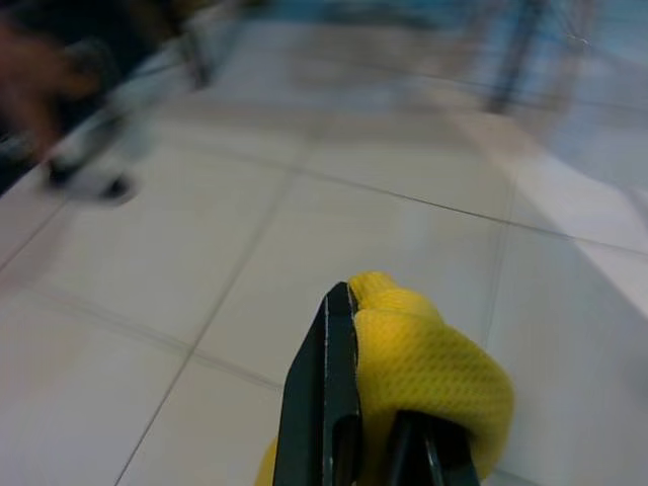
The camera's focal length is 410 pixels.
The surface at x=425, y=310 appears at a camera distance of 8.6 cm.
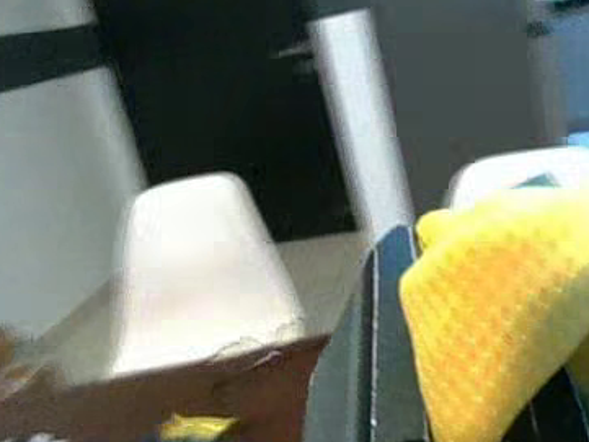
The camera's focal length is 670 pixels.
The surface at x=478, y=397 appears at a camera distance of 6.4 cm.
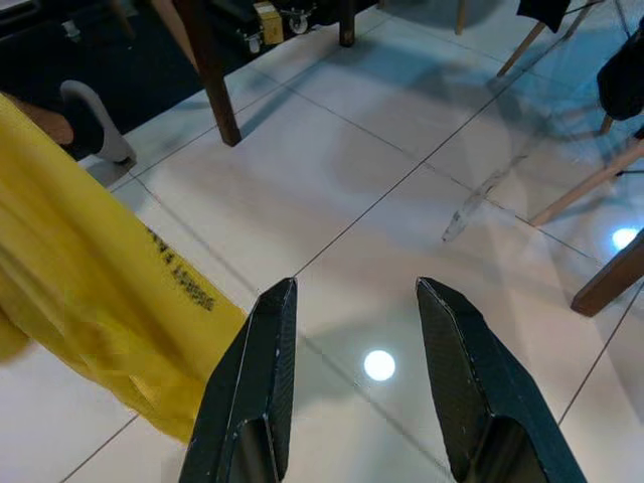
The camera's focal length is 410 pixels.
The surface at x=493, y=99 appears at a camera distance of 118.6 cm.
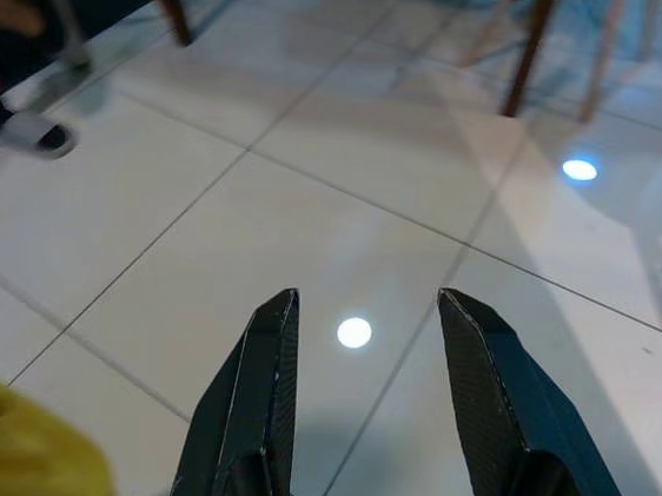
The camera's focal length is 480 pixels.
The surface at x=571, y=316 appears at a camera distance of 86.3 cm.
